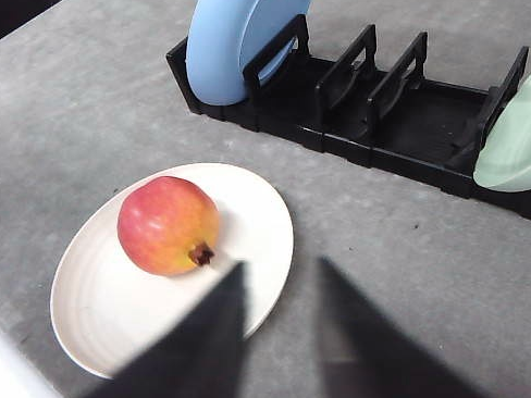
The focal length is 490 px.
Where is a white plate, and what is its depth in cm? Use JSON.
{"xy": [112, 308], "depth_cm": 39.9}
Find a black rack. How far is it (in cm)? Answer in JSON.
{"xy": [403, 123], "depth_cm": 47.2}
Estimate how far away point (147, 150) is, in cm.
54.0
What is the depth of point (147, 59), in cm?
67.9
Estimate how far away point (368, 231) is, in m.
0.404
